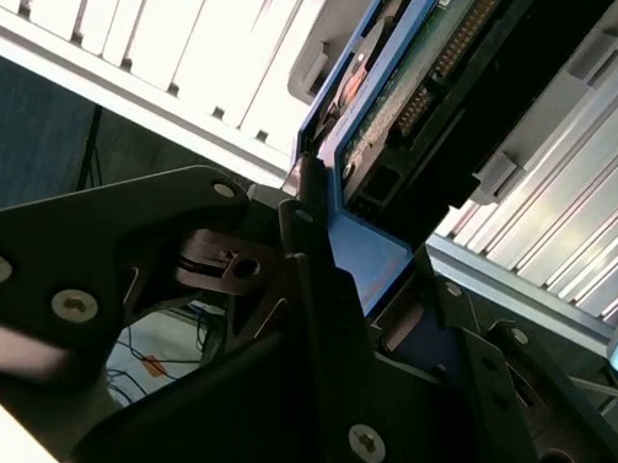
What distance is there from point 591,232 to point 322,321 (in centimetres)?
45.4

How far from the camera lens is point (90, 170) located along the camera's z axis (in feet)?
3.934

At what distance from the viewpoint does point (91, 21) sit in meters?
0.373

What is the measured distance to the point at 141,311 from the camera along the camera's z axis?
9.8cm

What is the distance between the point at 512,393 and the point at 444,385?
1.3cm

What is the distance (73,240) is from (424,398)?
0.066 m

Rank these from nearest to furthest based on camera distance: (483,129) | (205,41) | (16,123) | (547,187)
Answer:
(483,129) → (205,41) → (547,187) → (16,123)

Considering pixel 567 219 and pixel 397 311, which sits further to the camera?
pixel 567 219

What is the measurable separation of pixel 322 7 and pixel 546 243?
0.296 meters

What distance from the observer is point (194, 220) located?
0.100 metres

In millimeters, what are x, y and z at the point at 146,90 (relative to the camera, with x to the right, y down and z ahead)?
(-131, -114, 398)

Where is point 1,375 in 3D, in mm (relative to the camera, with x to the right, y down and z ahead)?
(-43, 20, 67)

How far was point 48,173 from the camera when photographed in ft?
4.375

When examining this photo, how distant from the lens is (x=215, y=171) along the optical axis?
0.114 metres

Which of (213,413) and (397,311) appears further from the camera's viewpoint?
(397,311)

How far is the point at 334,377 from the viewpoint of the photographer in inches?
2.87

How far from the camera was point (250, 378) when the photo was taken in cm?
7.3

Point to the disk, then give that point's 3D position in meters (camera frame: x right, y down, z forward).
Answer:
(467, 65), at (0.036, -0.038, 0.112)
